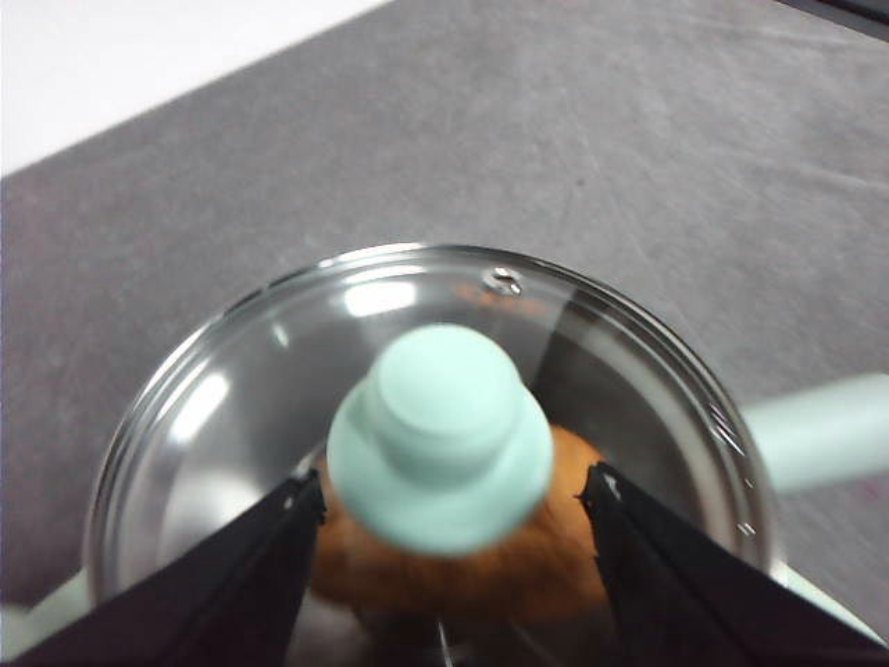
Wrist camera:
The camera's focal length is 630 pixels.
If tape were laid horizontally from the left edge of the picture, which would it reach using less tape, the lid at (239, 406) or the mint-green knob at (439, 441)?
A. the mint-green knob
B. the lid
B
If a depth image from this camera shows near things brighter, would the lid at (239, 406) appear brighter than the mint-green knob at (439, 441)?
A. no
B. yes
A
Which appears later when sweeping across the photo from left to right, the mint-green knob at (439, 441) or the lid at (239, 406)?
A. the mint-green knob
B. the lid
A
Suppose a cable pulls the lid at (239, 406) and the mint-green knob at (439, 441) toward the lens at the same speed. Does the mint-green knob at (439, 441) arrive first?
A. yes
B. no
A
